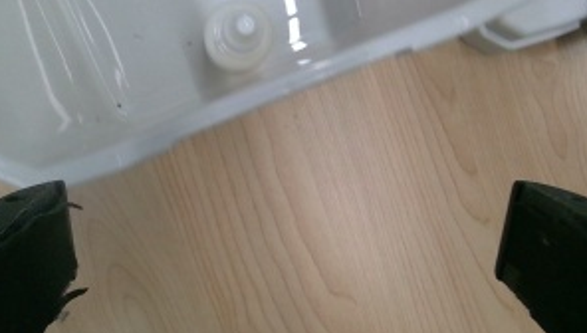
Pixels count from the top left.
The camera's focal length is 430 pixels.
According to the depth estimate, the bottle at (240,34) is 22.6 centimeters from the camera.
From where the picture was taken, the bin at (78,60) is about 22.2 centimeters away.
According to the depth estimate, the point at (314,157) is 25.4 centimeters from the camera.
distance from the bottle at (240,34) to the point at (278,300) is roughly 15.7 centimeters
